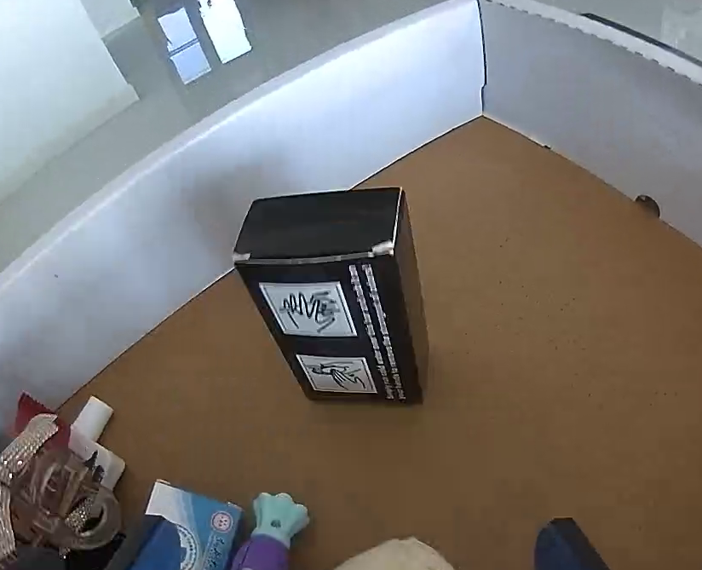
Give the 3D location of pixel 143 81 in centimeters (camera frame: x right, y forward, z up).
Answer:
(-89.4, 207.3, 93.1)

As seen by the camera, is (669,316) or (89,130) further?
(89,130)

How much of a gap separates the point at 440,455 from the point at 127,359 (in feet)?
0.637

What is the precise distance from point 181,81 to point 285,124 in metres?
1.939

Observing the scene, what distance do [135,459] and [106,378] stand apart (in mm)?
64

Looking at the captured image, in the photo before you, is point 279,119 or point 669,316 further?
point 279,119

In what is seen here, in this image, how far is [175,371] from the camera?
11.09 inches

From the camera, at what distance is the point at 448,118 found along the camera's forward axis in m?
0.357

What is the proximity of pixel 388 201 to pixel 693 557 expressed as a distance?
191 mm

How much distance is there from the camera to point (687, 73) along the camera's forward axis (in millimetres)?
211

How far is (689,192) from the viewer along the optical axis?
0.816 ft

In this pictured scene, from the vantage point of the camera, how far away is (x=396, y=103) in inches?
12.67

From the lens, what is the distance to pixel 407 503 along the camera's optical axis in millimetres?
210

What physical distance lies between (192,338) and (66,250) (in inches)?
3.59

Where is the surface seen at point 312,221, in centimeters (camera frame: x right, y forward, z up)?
(-1.4, 18.5, 2.2)

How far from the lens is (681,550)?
167 millimetres

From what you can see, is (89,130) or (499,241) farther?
(89,130)

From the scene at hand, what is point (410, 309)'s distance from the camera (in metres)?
0.195

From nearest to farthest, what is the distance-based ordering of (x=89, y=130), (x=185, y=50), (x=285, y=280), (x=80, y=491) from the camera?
(x=285, y=280) < (x=80, y=491) < (x=89, y=130) < (x=185, y=50)

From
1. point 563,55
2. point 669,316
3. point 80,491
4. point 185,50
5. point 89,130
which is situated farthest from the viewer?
point 185,50

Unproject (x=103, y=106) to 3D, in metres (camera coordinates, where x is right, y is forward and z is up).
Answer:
(-0.902, 1.726, 0.701)

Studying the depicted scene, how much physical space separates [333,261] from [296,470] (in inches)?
4.33

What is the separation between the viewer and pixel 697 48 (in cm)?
140.4
